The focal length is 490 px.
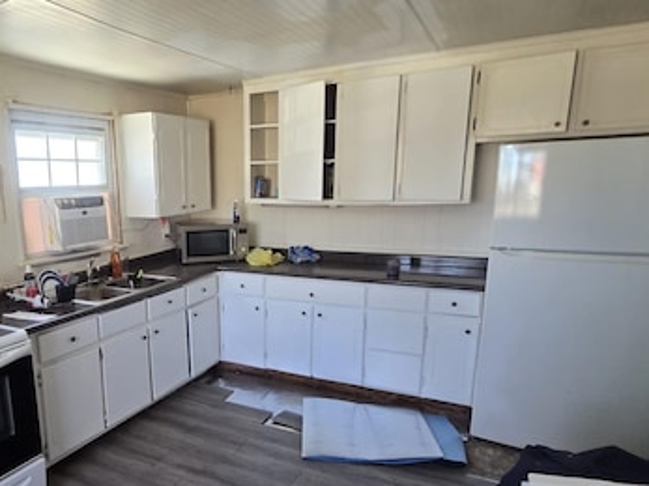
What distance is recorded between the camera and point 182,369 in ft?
10.7

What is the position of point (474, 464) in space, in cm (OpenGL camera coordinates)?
(77, -121, -276)

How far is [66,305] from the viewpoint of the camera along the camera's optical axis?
248 cm

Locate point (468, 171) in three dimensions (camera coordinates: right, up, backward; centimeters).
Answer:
(82, 41, -334)

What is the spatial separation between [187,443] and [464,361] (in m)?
1.76

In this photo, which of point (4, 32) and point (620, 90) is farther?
point (620, 90)

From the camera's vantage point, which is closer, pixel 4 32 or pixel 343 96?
pixel 4 32

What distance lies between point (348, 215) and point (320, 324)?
2.86 ft

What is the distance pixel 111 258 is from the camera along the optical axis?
3.25 m

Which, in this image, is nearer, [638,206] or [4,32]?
[4,32]

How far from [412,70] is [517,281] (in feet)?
4.93

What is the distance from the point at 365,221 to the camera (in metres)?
3.82

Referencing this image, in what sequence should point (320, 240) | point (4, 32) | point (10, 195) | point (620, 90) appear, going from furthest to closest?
1. point (320, 240)
2. point (620, 90)
3. point (10, 195)
4. point (4, 32)

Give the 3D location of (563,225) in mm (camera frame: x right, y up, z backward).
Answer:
(1108, 57, -2732)

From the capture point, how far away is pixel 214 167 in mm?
4185

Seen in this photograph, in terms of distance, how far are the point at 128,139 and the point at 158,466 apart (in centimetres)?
225

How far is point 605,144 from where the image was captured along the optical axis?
2.67 metres

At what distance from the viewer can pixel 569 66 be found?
3.09m

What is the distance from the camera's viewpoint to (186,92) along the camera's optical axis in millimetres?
4054

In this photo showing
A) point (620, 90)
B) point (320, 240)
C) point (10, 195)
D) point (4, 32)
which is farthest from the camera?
point (320, 240)

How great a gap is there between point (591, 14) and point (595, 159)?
702mm

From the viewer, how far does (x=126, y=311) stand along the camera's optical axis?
8.92 feet

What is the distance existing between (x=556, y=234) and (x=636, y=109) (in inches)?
33.1
